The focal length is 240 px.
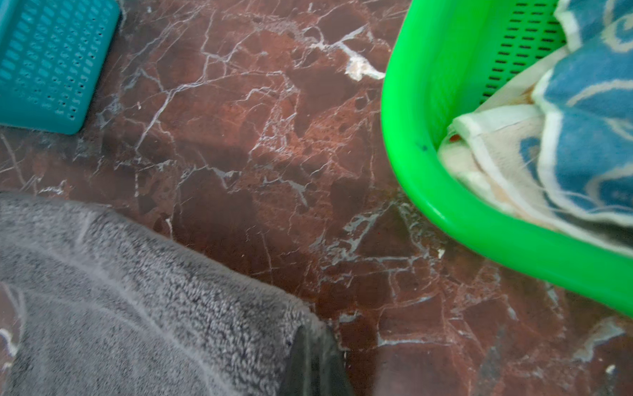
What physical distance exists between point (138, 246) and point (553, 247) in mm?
194

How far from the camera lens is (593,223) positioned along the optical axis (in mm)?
100

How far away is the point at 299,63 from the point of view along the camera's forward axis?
0.245 metres

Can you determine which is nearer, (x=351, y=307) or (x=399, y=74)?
(x=399, y=74)

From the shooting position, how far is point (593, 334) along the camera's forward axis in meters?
0.147

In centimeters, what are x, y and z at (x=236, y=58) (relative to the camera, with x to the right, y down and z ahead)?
(-9.1, -14.8, 27.2)

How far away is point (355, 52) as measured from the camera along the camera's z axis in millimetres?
228

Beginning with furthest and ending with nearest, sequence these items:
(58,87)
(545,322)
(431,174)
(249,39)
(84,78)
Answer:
(84,78)
(58,87)
(249,39)
(545,322)
(431,174)

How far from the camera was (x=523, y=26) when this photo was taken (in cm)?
17.9

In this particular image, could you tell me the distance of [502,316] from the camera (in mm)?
160

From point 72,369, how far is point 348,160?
0.289 m

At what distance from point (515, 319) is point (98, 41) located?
1.766ft

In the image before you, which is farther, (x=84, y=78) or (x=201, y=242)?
(x=84, y=78)

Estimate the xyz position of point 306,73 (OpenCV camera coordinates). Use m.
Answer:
(-0.011, -0.116, 0.240)

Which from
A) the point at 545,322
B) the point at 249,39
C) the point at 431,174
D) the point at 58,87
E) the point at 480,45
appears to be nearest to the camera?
the point at 431,174

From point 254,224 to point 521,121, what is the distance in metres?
0.204

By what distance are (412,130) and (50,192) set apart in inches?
18.64

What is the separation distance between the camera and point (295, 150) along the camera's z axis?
22.7 cm

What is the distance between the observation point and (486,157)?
125 mm

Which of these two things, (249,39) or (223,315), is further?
(249,39)

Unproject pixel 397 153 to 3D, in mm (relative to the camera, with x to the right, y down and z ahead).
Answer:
(35, -18, 103)

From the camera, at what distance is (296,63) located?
0.806 feet

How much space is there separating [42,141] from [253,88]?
1.207ft
